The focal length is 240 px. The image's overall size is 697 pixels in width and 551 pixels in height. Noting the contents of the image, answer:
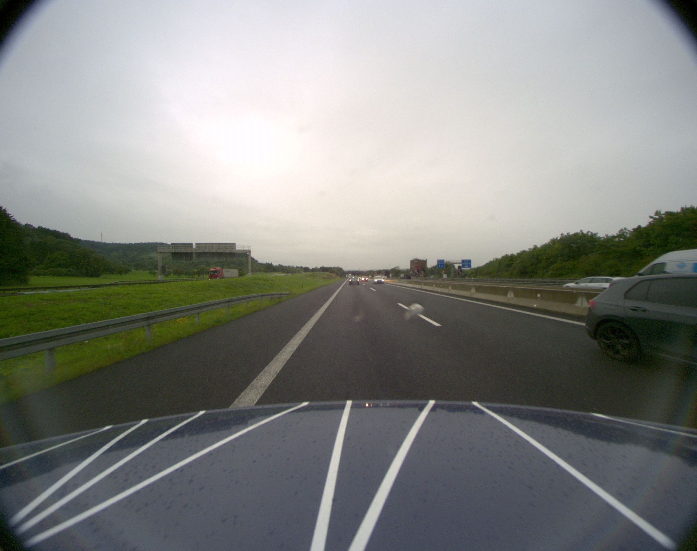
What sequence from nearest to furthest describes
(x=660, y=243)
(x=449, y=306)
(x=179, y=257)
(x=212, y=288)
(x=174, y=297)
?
(x=449, y=306)
(x=174, y=297)
(x=212, y=288)
(x=660, y=243)
(x=179, y=257)

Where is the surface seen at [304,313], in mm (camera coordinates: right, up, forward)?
(-2100, -1633, 11395)

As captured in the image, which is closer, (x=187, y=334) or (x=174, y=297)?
(x=187, y=334)

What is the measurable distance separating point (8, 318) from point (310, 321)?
893 centimetres

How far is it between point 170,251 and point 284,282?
1313 inches

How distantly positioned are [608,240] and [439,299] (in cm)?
6470

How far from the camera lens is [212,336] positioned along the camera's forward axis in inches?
287

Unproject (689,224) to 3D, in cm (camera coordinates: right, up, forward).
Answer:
(5236, 821, 3773)

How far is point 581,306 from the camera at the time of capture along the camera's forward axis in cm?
468

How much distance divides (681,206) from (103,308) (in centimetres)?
7371

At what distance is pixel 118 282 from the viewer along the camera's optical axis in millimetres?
41648

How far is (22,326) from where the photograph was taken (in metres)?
7.00

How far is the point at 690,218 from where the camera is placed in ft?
127

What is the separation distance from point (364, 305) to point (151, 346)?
9.24m

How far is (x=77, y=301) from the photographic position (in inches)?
402

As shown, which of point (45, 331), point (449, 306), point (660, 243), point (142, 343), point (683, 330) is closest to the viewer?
point (683, 330)

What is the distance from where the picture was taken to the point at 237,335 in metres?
7.28

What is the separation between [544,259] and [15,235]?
133m

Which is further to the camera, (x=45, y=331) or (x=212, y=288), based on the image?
(x=212, y=288)

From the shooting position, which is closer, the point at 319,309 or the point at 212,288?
the point at 319,309

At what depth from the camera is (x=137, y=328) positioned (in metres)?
5.83

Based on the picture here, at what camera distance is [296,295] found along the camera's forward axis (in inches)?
845

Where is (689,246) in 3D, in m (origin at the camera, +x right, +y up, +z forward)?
(51.43, 4.78, 37.03)
